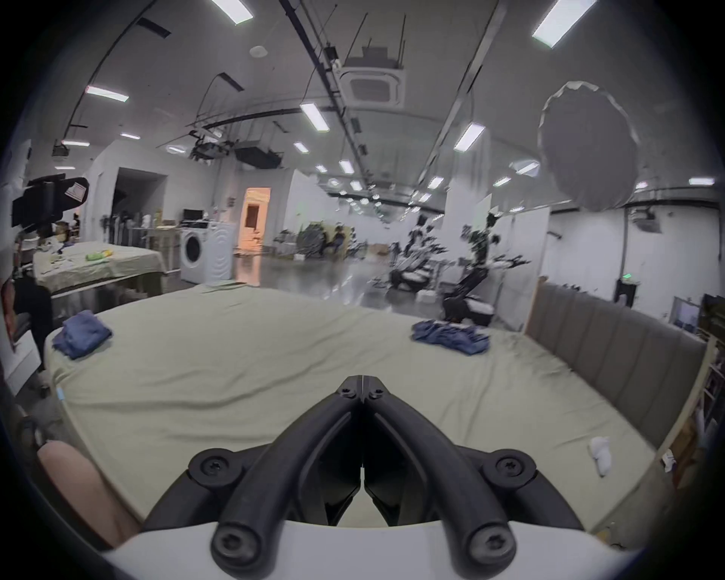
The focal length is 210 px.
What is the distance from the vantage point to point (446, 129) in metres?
4.361

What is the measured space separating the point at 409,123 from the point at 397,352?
7.732 metres

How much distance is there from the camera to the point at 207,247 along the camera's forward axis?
88.80 inches

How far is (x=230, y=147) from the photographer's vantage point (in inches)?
210.81

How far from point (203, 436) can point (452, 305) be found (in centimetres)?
272.1

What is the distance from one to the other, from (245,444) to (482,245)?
292.2 centimetres

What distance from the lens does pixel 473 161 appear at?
5.292m

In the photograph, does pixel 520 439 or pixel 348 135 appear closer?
pixel 520 439

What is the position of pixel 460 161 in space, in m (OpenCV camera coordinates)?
(3.030, -3.986, 5.424)

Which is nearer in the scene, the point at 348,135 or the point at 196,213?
the point at 348,135

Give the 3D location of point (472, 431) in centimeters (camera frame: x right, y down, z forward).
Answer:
(24.0, 30.7, 36.2)

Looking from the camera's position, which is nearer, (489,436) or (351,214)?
(489,436)

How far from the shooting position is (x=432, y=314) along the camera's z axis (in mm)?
2975

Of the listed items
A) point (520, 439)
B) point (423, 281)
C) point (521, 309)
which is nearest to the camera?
point (520, 439)

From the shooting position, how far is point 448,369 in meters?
0.633

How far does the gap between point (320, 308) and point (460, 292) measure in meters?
2.221

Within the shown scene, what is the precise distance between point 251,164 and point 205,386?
8.261 m

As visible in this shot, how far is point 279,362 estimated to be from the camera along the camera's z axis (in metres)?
0.523

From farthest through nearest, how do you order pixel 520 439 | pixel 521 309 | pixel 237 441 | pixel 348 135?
pixel 348 135 > pixel 521 309 > pixel 520 439 > pixel 237 441

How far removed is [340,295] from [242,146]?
19.537ft

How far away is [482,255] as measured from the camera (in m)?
2.482

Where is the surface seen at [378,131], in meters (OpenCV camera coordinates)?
(0.586, -5.746, 6.418)

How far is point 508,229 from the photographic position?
3.087 m
